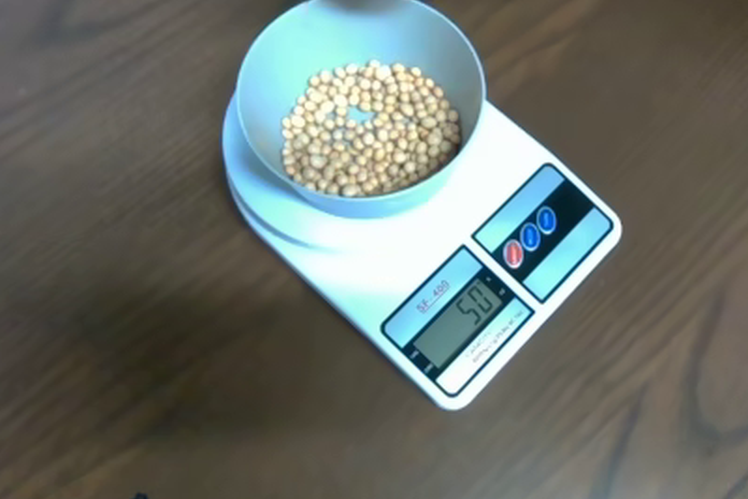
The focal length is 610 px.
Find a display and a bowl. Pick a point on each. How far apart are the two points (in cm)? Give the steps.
Display: pixel (477, 303), depth ≈ 33.7 cm
Bowl: pixel (335, 30), depth ≈ 32.4 cm
Gap in the image plane ≈ 16.5 cm
Depth gap = 33.7 - 32.4 = 1.3 cm
Total distance = √(gap in the image plane² + depth gap²) = √(16.5² + 1.3²) = 16.6 cm
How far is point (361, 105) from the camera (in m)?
0.33
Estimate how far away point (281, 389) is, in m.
0.34
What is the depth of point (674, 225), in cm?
37.8
